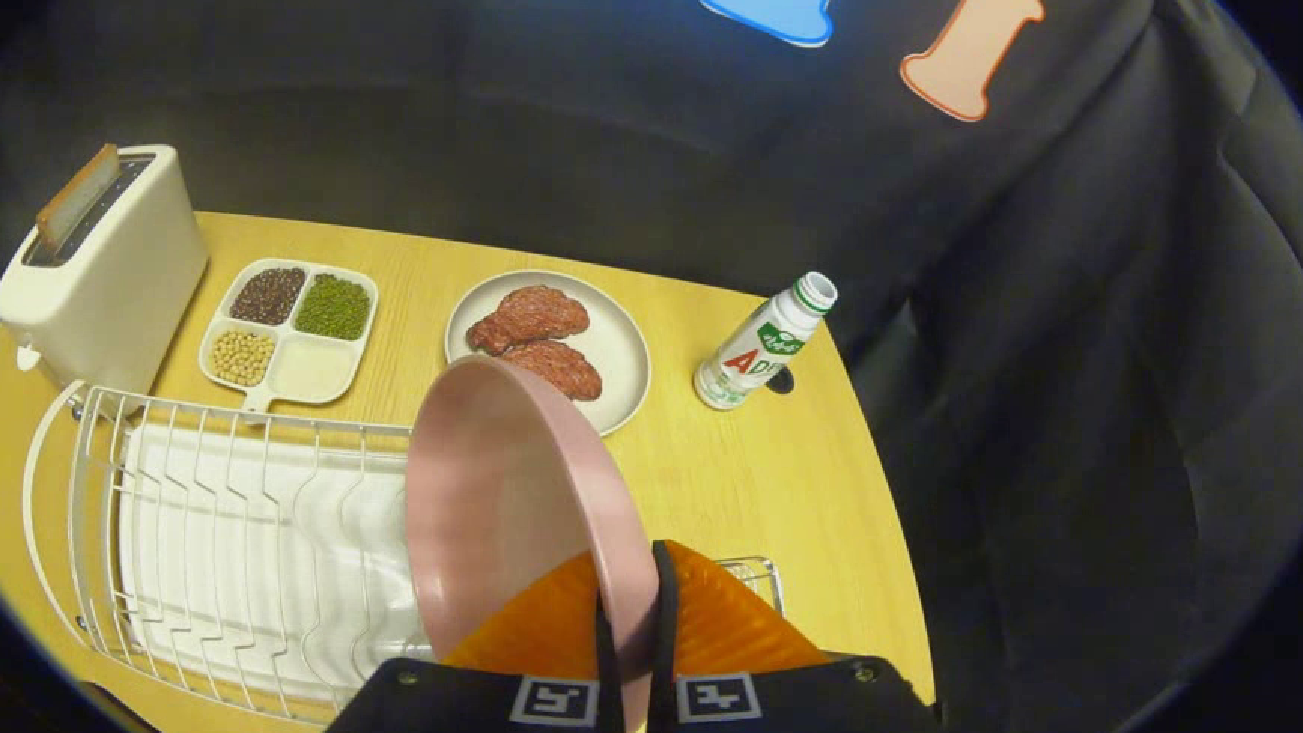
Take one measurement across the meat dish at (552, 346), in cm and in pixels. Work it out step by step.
Real size ≈ 9.0 cm
Opposite edges: (521, 345), (601, 390)
Size in the image = √((601 − 521)² + (390 − 345)²) = 92 px
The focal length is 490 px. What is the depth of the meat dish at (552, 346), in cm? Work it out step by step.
Distance = focal length × real size ÷ size in the image = 490 × 9.0 ÷ 92 = 47.9 cm
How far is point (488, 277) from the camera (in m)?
0.52
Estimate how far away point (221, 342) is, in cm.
32.7
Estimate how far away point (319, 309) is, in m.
0.39
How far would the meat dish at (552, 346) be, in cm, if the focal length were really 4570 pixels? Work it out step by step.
Distance = focal length × real size ÷ size in the image = 4570 × 9.0 ÷ 92 = 447.1 cm
